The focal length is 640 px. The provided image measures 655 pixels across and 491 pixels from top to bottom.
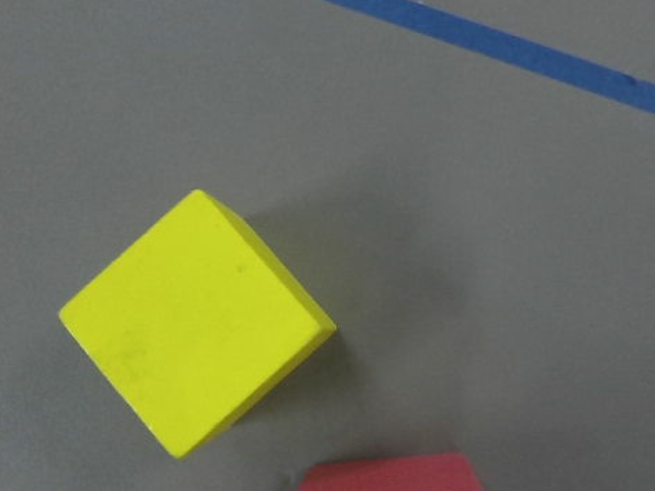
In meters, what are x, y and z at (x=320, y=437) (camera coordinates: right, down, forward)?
(-0.002, 0.063, 0.208)

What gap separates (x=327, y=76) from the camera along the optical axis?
223 mm

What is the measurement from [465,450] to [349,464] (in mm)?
38

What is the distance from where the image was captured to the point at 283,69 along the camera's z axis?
0.736 feet

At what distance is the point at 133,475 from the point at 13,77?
144mm

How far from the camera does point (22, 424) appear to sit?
219mm

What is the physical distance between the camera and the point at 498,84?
0.216 metres

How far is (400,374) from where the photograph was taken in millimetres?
208

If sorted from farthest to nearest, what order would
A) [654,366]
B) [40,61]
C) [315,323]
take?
[40,61] → [654,366] → [315,323]

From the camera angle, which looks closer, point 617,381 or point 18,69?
point 617,381

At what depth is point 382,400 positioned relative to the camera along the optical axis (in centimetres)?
20.7

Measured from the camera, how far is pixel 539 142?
0.212 meters

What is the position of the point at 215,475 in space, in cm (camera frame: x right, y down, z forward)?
(-3.6, 7.5, 21.0)

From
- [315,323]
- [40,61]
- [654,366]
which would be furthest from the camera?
[40,61]

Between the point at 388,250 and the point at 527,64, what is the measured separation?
80mm

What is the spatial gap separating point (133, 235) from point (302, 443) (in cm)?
9.1

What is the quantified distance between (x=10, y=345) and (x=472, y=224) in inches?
6.35

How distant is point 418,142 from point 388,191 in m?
0.020

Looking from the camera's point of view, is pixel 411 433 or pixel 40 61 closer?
pixel 411 433

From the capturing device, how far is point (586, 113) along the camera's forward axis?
8.35 inches

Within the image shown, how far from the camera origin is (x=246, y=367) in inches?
6.36

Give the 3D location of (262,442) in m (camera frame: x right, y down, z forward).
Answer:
(-0.021, 0.064, 0.210)
